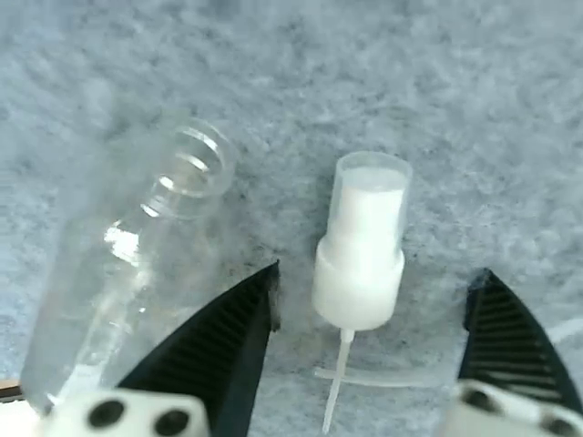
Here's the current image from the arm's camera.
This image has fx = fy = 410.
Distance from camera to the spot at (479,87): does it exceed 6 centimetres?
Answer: yes
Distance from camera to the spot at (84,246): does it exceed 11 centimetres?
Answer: yes
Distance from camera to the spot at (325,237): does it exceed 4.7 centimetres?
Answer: yes
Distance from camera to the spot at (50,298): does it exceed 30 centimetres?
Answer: no
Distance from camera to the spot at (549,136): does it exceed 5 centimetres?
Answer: yes
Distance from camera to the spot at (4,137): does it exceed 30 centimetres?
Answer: no
